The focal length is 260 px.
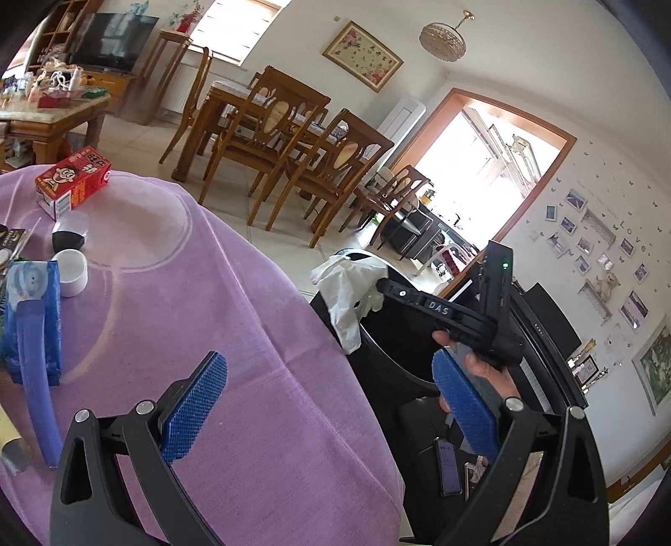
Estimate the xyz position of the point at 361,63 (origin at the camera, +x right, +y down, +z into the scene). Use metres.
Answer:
(0.435, -2.906, 2.542)

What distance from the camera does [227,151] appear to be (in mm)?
1391

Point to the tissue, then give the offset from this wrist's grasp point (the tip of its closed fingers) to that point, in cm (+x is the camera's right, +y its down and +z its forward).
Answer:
(348, 294), offset (2.0, -2.0, 13.9)

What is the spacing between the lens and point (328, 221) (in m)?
2.045

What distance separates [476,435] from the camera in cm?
6.8

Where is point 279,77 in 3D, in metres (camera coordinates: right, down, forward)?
(-0.271, -1.104, 1.073)

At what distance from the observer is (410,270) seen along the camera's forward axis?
3192 millimetres

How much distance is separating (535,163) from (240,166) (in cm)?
428.8

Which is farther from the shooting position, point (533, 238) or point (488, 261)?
point (533, 238)

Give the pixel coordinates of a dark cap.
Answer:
[68,235]

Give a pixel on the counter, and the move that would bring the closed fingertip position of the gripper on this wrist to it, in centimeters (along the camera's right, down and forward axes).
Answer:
(210,315), offset (-9.7, -0.6, 6.6)

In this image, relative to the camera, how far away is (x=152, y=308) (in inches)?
6.59

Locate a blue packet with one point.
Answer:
[53,336]

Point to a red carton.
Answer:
(73, 180)

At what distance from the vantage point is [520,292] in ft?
5.085

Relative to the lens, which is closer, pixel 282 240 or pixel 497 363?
pixel 497 363

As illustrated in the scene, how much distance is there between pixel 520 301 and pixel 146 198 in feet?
6.326

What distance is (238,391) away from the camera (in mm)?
165

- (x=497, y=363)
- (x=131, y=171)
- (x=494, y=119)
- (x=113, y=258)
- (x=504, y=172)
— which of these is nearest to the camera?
(x=113, y=258)

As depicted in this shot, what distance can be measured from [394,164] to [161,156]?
3.067m

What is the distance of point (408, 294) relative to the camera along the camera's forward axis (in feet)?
0.874

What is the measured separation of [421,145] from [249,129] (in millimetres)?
2848

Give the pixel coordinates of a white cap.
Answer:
[72,271]
